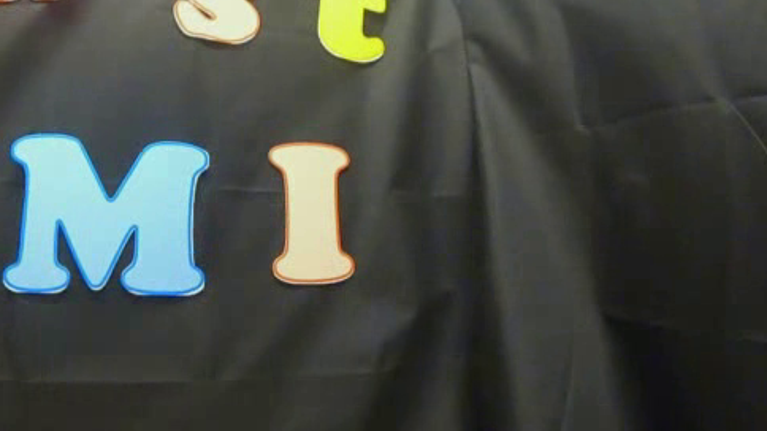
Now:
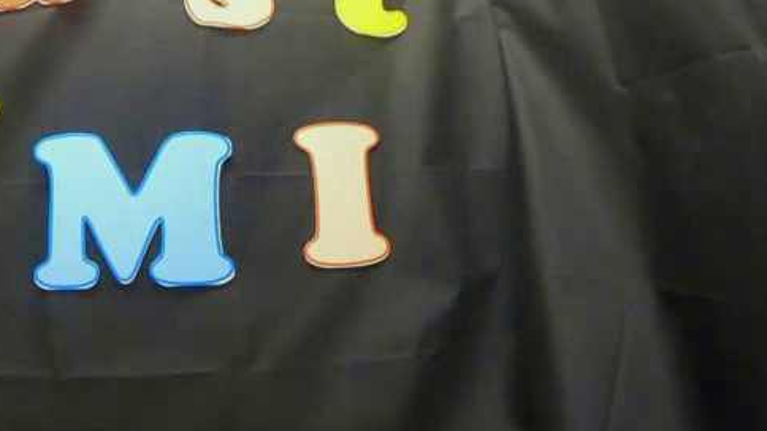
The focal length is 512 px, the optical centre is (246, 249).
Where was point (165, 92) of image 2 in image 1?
[147, 100]
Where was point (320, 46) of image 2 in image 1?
[300, 66]
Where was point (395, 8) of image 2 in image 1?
[374, 35]
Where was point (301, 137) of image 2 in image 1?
[276, 154]
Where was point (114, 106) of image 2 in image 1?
[96, 110]
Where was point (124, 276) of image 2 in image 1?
[94, 282]
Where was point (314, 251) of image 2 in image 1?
[282, 266]
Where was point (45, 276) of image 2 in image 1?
[14, 278]
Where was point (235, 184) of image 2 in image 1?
[210, 197]
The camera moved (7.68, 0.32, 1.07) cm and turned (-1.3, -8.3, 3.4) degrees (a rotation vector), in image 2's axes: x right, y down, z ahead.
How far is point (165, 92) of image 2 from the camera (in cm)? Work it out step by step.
Same point in image 1: (147, 100)
Lens distortion: too large to triangulate
Estimated depth: about 87.2 cm
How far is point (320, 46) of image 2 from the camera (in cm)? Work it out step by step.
Same point in image 1: (300, 66)
Lens distortion: too large to triangulate
Estimated depth: about 93.3 cm
